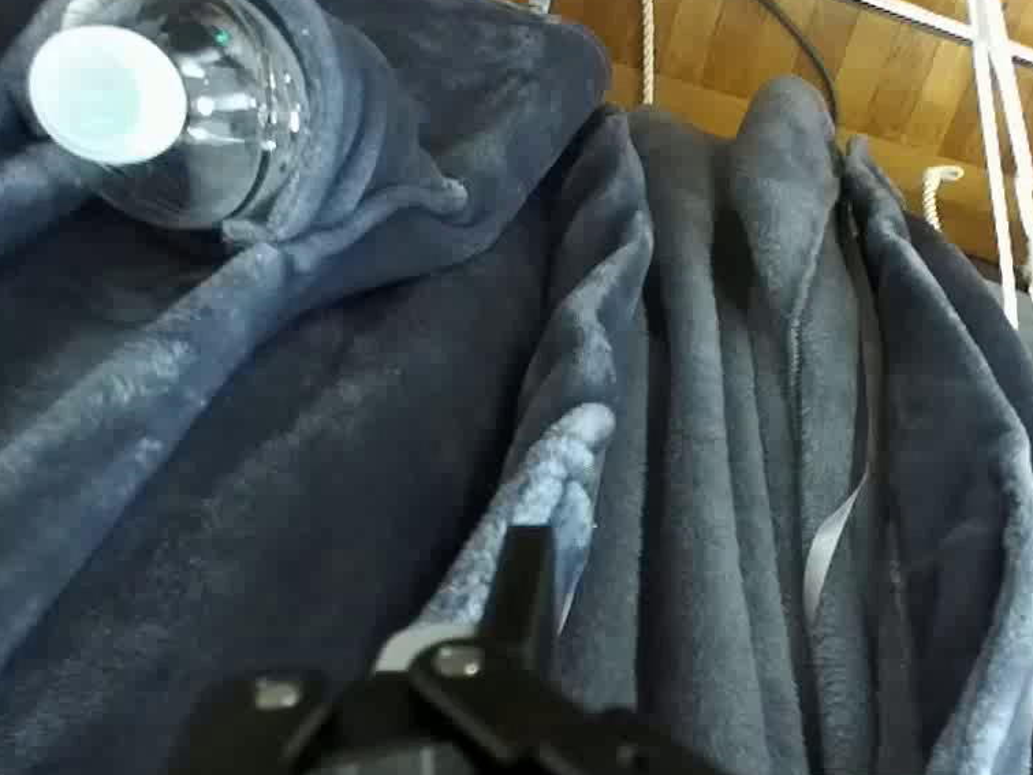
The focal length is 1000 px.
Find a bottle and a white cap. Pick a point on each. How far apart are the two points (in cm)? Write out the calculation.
Bottle: pixel (163, 66), depth ≈ 21.8 cm
White cap: pixel (108, 97), depth ≈ 21.5 cm
Difference in the image plane ≈ 1.3 cm
Depth difference = 21.8 - 21.5 = 0.3 cm
Distance = sqrt(difference in the image plane^2 + depth difference^2) = sqrt(1.3^2 + 0.3^2) = 1.3 cm
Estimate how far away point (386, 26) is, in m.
0.537
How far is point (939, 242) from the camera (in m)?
0.544
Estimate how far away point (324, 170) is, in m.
0.269
